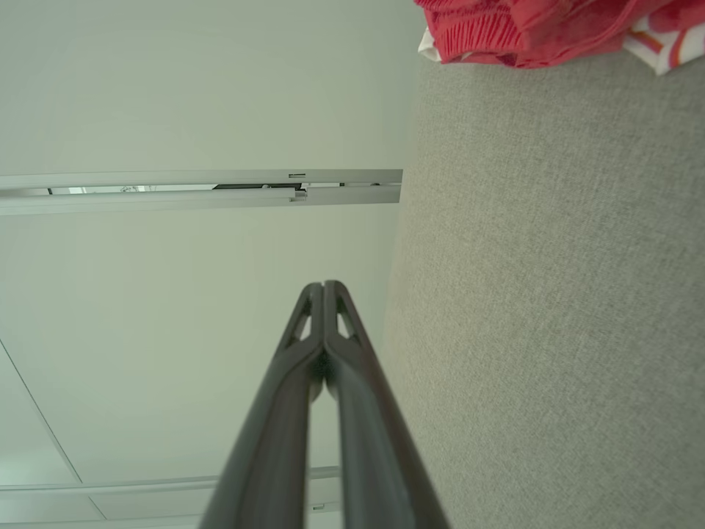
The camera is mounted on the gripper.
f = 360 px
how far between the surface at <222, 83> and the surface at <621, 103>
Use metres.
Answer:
0.585 m
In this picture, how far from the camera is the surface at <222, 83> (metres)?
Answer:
0.585 m
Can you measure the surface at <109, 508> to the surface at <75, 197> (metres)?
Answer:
0.984 m
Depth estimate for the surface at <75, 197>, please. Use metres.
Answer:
0.617 m
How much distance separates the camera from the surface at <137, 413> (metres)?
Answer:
0.871 m
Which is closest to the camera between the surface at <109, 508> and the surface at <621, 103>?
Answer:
The surface at <621, 103>
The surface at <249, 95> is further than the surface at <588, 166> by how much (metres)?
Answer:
0.415 m
